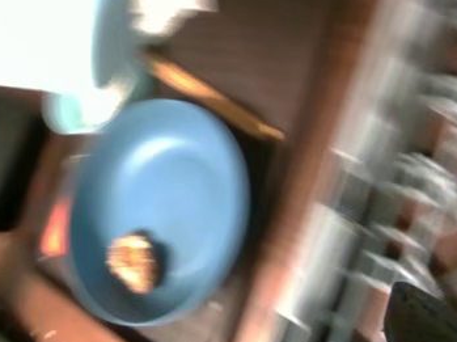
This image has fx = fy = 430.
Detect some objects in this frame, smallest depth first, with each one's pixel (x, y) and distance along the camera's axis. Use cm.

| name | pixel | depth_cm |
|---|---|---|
| brown cookie | [131, 258] | 40.3 |
| blue plate | [170, 171] | 42.8 |
| wooden stick | [170, 74] | 46.8 |

